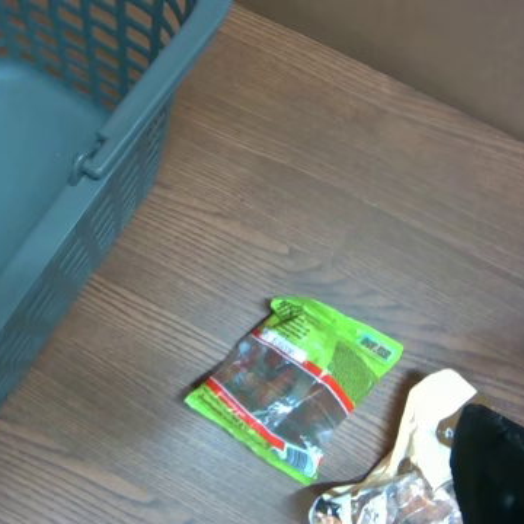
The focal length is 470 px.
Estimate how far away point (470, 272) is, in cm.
51.7
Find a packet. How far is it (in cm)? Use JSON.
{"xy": [304, 366], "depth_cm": 44.3}
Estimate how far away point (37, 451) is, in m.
0.454
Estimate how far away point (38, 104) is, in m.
0.520
